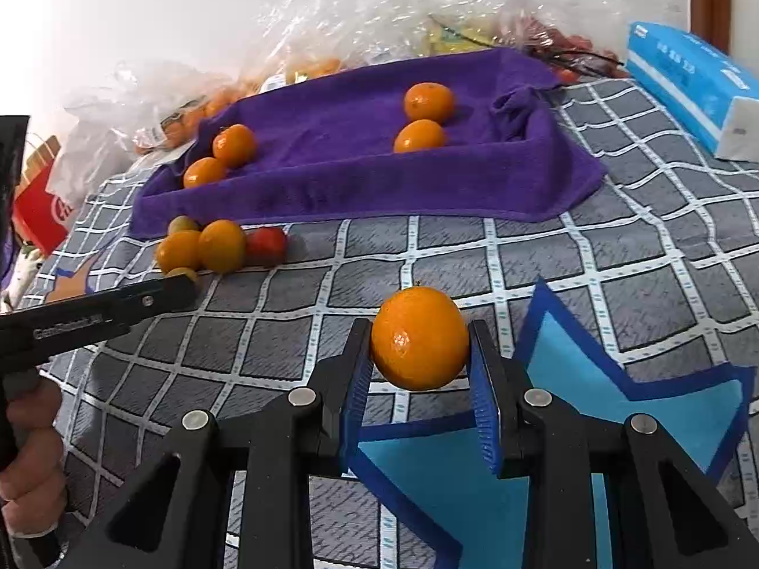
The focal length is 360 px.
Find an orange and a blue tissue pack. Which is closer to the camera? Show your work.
Orange: pixel (418, 332), depth ≈ 10.1 cm
Blue tissue pack: pixel (681, 81), depth ≈ 20.6 cm
Compare the depths: 10.1 < 20.6
Closer: orange
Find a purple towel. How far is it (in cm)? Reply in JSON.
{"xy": [318, 175], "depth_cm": 20.7}
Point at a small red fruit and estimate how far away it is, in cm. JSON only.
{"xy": [266, 245], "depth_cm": 19.5}
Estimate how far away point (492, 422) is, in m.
0.07
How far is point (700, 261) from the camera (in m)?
0.14
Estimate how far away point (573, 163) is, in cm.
20.1
